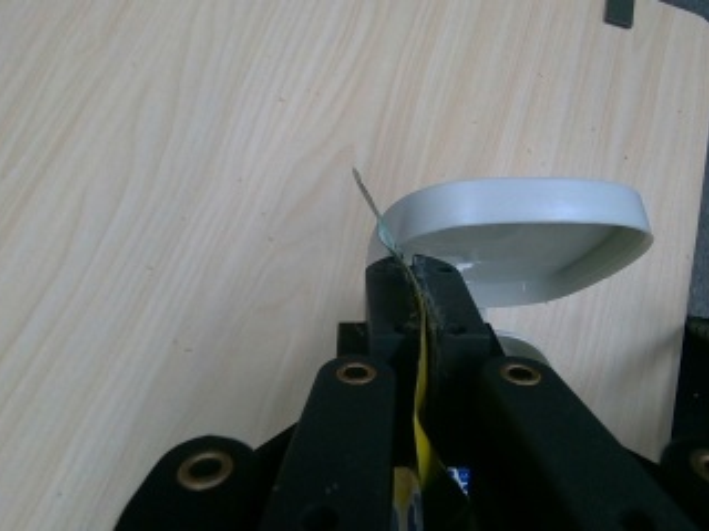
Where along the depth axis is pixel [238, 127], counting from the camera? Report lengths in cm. It's about 30.5 centimeters away.
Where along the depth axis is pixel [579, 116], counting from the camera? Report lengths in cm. It's about 33.0 centimeters away.
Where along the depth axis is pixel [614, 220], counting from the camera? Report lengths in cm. It's about 10.8 centimeters away.
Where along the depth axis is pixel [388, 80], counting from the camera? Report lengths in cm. It's about 32.4 centimeters away.
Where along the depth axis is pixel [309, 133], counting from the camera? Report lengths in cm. It's about 30.8 centimeters away.
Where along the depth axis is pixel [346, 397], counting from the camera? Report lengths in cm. It's about 6.7 centimeters away.
